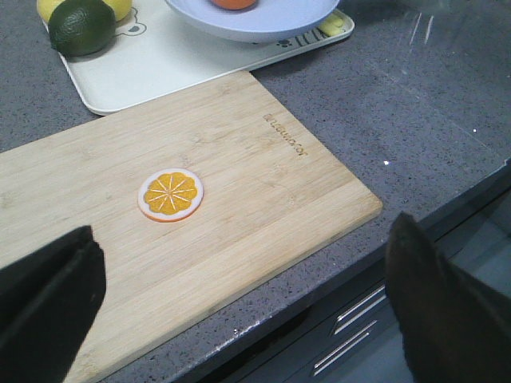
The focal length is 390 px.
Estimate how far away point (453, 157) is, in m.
0.401
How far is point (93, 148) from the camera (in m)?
0.385
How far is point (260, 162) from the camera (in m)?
0.377
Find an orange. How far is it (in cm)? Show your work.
Pixel: (171, 195)
Opposite edges: (138, 195), (203, 195)
Span in the image = 203 - 138 = 65 px
Real span ≈ 5.7 cm
Depth = focal length · real span / span in the image = 390 · 5.7 / 65 = 34.2 cm
